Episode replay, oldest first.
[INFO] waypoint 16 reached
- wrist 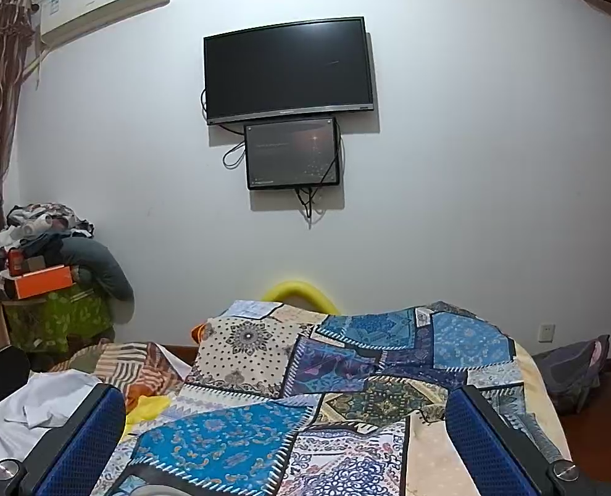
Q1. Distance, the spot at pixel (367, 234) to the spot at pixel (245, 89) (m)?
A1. 0.83 m

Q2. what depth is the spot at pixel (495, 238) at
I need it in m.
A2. 1.57 m

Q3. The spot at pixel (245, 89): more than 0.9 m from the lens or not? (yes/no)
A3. yes

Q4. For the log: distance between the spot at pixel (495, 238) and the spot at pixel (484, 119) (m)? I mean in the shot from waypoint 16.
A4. 0.53 m

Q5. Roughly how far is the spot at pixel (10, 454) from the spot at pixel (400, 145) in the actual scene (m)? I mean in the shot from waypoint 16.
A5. 1.72 m

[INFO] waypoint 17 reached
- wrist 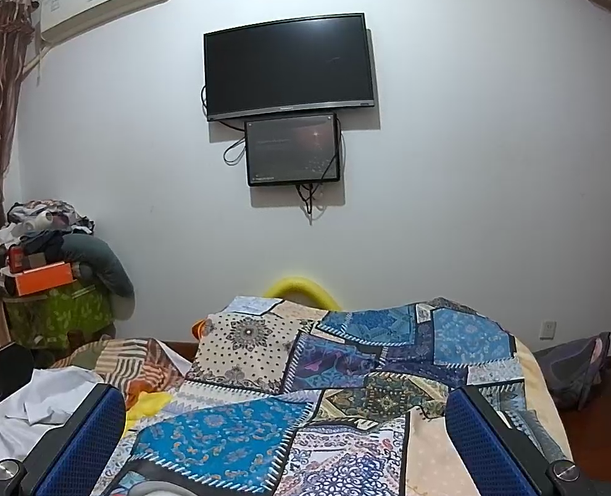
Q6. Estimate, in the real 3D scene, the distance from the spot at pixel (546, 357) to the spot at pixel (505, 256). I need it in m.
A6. 0.51 m

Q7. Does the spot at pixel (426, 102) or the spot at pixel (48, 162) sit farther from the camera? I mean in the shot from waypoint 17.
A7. the spot at pixel (48, 162)

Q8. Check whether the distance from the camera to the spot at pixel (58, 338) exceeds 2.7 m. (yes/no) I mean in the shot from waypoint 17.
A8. no

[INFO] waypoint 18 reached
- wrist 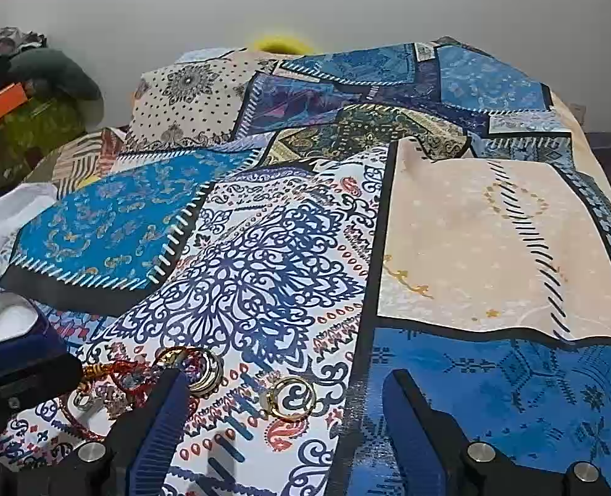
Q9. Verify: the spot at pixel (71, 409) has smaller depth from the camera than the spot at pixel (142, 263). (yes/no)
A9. yes

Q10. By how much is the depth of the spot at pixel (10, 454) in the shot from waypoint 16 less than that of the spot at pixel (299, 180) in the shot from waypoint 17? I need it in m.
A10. 1.02 m

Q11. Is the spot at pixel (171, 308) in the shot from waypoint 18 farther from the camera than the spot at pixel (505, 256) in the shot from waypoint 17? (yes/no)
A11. no

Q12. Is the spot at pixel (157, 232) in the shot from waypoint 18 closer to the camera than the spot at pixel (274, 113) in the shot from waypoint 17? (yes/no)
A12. yes

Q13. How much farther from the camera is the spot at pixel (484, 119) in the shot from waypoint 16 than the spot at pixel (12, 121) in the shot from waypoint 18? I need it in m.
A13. 0.34 m

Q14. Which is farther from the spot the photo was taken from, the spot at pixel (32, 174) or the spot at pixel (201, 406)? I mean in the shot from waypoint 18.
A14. the spot at pixel (32, 174)

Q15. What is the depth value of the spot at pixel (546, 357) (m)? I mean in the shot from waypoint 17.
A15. 1.46 m

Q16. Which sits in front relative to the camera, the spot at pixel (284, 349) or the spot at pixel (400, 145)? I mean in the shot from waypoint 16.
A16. the spot at pixel (284, 349)

